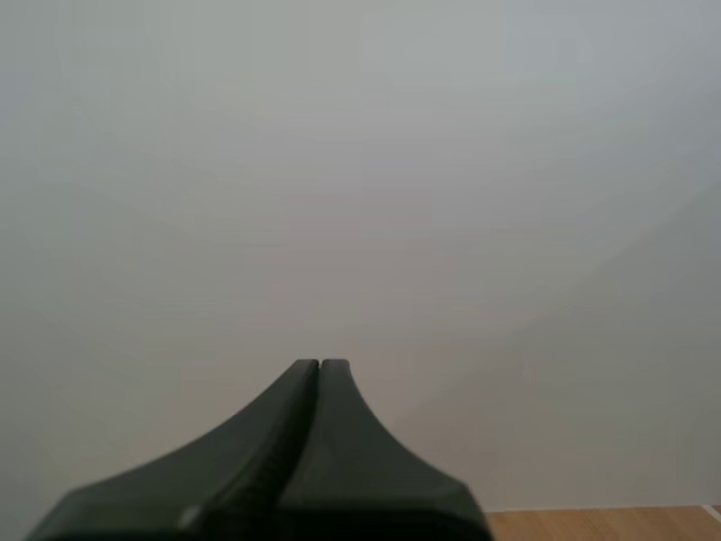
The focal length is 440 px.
<question>What's the camera's distance to the spot at pixel (240, 205)?</question>
<answer>48.8 centimetres</answer>
<question>Could you estimate how far the spot at pixel (212, 140) is from the camera?</question>
<answer>47.5 centimetres</answer>
<question>Range to the spot at pixel (63, 312)?</question>
<answer>50.3 centimetres</answer>
